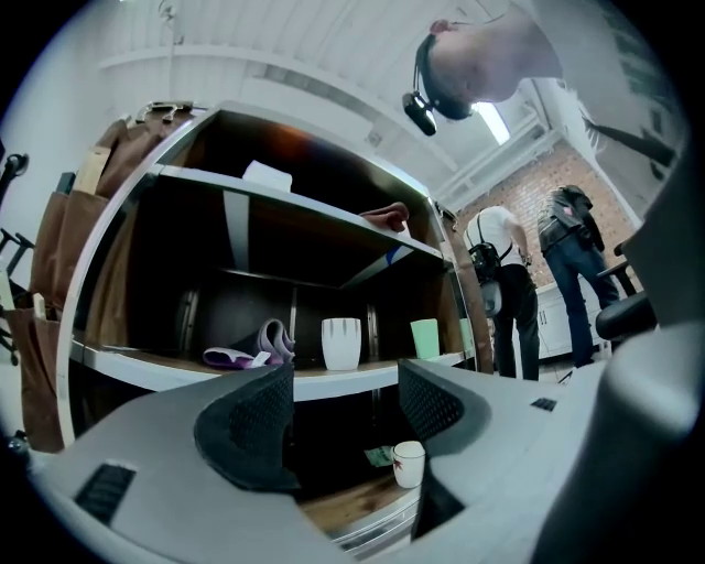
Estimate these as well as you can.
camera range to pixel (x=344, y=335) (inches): 11
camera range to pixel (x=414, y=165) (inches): 86
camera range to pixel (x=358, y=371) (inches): 9
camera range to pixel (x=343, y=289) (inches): 29
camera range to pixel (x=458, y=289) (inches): 17
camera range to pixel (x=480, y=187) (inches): 82
